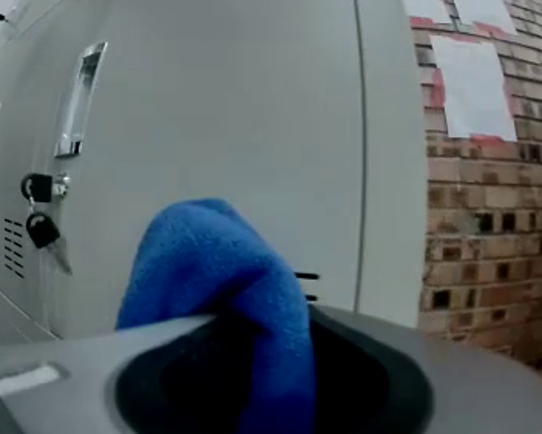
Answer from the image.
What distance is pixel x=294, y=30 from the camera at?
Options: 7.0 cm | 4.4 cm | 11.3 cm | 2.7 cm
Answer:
11.3 cm
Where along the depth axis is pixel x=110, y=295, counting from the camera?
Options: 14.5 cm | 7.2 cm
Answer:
14.5 cm
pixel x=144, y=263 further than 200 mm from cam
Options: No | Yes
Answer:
No
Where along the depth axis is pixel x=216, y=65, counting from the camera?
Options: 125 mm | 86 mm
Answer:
125 mm
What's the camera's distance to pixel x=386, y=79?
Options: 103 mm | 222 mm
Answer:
103 mm
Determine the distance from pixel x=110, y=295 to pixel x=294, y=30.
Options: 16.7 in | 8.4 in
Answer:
8.4 in
